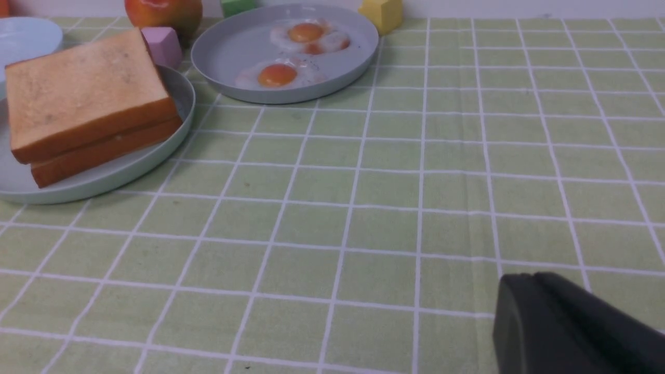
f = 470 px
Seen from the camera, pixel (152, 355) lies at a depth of 0.26 metres.
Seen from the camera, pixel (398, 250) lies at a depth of 0.30 metres.
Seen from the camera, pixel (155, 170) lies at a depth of 0.37 metres.
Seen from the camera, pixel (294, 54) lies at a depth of 0.49 metres.
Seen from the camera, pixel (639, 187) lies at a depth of 0.32 metres.
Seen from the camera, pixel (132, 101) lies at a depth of 0.36 metres.
